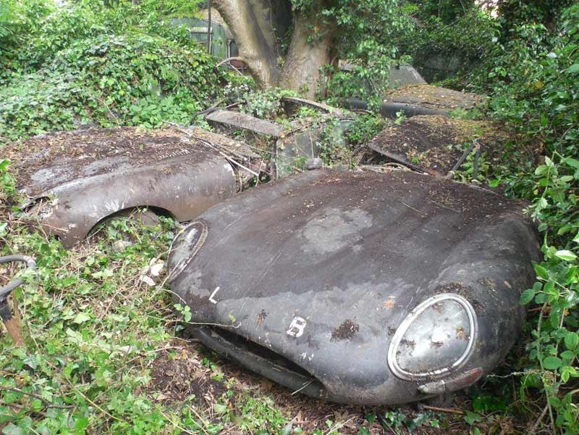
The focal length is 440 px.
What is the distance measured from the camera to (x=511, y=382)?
242 centimetres

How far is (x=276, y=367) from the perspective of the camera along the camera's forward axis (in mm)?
2238

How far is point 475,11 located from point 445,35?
939 millimetres

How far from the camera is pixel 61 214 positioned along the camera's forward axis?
2.96 metres

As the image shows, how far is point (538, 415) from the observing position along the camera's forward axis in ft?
7.16

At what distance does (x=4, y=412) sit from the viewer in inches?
64.3

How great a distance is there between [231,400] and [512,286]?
1602mm

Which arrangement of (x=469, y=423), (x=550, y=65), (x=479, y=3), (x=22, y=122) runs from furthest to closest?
1. (x=479, y=3)
2. (x=22, y=122)
3. (x=550, y=65)
4. (x=469, y=423)

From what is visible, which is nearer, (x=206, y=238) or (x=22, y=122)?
(x=206, y=238)

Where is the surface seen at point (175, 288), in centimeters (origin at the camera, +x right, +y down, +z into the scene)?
(-67, 42, 255)

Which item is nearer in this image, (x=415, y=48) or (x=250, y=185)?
(x=250, y=185)

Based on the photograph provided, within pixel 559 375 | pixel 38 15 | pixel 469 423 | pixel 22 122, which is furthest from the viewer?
pixel 38 15

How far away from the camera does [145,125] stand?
243 inches

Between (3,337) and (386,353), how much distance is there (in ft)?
5.92

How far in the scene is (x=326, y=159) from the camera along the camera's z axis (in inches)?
178

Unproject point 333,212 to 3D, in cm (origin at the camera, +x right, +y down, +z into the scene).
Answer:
(28, -3, 280)

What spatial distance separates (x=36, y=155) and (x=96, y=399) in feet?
8.14

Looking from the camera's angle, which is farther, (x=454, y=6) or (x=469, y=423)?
(x=454, y=6)

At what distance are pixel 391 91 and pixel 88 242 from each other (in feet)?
18.6

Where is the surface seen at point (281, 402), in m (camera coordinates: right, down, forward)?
(-0.05, 1.04, 2.46)

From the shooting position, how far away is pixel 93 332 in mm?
2596

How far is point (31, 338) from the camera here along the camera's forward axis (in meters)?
2.22

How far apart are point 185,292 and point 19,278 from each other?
850mm
